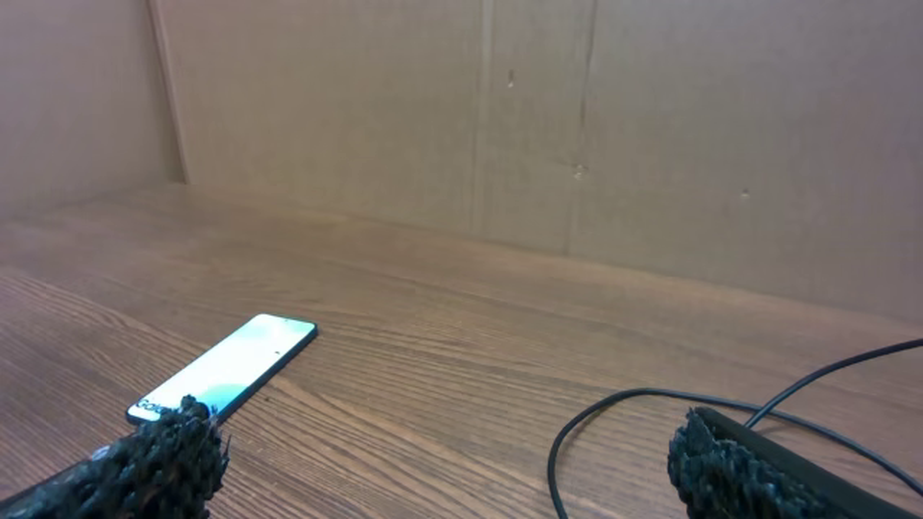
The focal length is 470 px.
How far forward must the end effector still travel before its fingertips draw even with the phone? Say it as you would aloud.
twenty-five centimetres
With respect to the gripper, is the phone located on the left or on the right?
left
